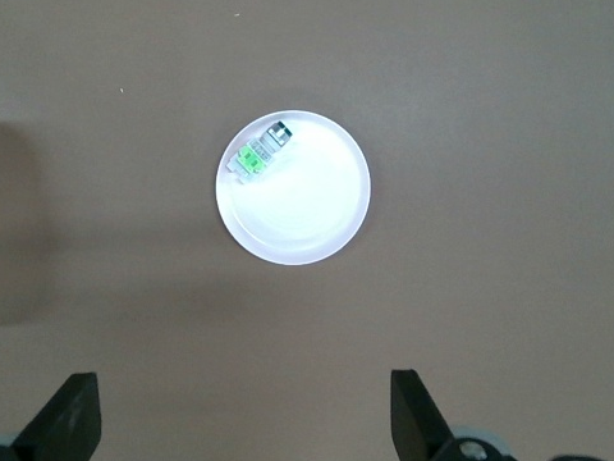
Work out how far left or right the plate near (293, 217) is from the claw. I need it in cm. Answer in a sentence.
It comes to 3.4 centimetres right.

The plate near (293, 217) is how far from the camera? I need it in cm. Tell me briefly.
60.9 centimetres from the camera.

